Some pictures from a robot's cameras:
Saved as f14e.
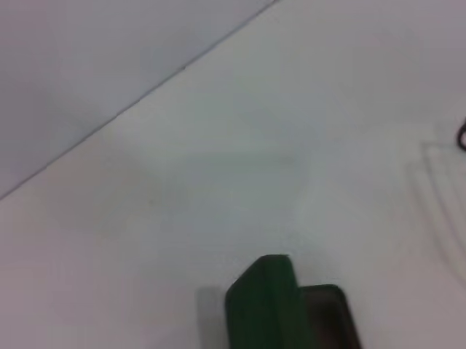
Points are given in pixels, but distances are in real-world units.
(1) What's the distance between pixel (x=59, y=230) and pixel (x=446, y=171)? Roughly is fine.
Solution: 0.30 metres.
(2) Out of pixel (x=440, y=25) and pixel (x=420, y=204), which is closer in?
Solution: Pixel (x=420, y=204).
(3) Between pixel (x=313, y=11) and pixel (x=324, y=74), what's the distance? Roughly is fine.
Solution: 0.09 metres.
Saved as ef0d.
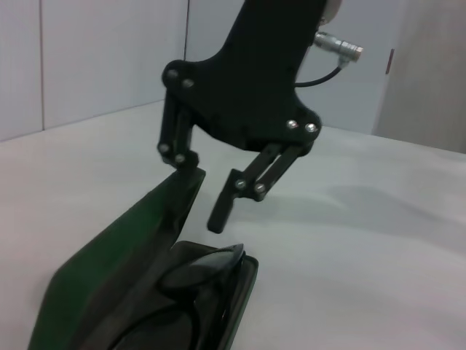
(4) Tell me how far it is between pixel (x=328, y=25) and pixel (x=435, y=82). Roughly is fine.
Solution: 0.89 metres.
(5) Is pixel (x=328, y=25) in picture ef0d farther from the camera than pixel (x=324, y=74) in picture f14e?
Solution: Yep.
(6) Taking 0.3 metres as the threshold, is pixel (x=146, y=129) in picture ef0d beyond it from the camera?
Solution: Yep.
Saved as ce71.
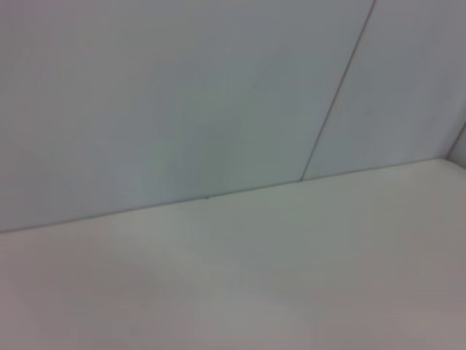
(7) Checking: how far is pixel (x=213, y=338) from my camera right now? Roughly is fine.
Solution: 0.28 metres.
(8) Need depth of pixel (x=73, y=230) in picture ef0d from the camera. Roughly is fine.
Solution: 0.37 metres.
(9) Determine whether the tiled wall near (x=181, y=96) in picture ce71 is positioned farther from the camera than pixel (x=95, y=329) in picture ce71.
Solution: Yep.
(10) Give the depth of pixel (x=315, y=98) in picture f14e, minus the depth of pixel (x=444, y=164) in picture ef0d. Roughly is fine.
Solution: -0.29 metres.
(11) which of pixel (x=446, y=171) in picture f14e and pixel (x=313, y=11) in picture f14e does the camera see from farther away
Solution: Pixel (x=313, y=11) in picture f14e.
